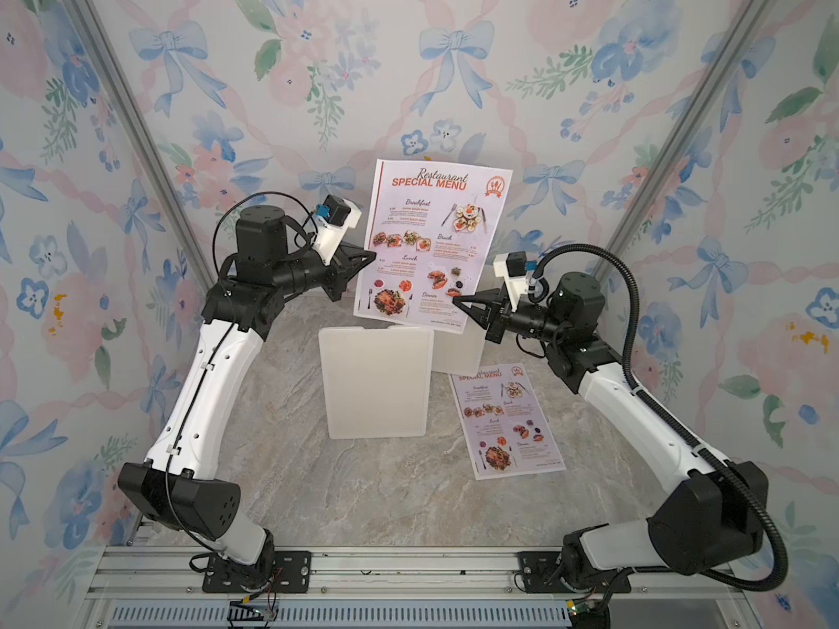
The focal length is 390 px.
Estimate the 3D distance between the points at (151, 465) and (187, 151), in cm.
78.7
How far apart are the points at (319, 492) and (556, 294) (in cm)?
62.9
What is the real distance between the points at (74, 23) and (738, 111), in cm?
124.3
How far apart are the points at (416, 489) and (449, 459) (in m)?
0.105
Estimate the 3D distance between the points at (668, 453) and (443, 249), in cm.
41.8
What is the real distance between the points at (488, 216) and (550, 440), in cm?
59.1
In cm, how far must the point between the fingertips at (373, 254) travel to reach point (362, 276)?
4.8
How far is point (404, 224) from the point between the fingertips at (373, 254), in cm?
7.2
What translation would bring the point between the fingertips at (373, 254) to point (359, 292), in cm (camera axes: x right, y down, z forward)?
-2.6, 5.8, 5.1
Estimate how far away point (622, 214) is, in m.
1.047
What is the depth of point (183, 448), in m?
0.421
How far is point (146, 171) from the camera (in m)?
0.913
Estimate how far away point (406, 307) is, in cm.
71.7
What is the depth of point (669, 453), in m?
0.456
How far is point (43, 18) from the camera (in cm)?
63.2
